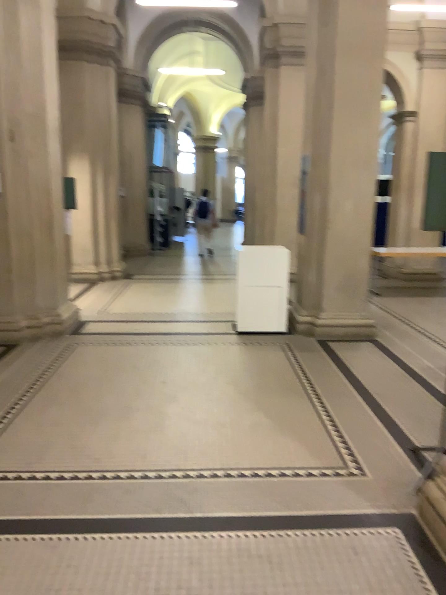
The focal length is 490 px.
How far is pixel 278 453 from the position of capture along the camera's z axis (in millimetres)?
3059

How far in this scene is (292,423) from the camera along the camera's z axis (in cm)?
347

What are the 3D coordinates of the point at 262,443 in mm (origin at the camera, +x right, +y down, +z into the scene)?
(259, 980, 3170)

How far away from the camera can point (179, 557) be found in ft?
7.13

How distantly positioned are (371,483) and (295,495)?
0.46m

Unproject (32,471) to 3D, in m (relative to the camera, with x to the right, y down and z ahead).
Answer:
(-1.08, 1.03, 2.81)

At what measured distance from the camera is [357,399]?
12.7 ft

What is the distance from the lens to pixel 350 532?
2.35 m

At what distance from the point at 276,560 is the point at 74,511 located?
103cm

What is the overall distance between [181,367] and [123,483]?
6.25 ft

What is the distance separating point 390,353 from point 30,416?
3.38 meters

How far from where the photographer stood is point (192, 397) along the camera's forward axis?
389cm

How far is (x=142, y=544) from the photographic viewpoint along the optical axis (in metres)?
2.26

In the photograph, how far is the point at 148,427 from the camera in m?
3.37

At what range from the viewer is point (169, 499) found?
2584mm

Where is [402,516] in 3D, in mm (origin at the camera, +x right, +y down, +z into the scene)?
(892, 1116, 2455)
